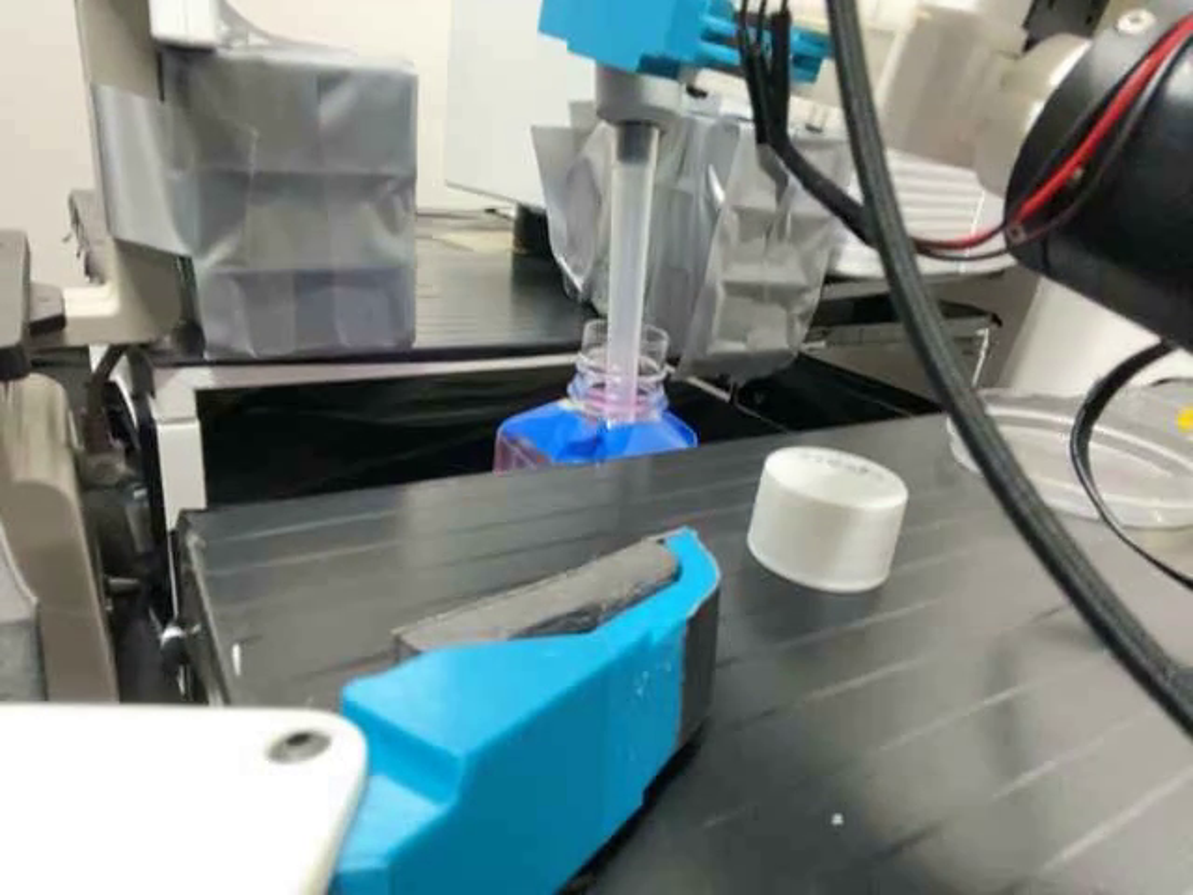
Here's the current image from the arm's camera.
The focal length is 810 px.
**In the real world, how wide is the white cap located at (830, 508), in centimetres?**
about 3.7 cm

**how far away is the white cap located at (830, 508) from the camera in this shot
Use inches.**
about 8.2 in

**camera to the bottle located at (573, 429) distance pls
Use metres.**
about 0.312 m

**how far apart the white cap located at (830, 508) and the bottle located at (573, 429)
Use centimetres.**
about 12.6 cm

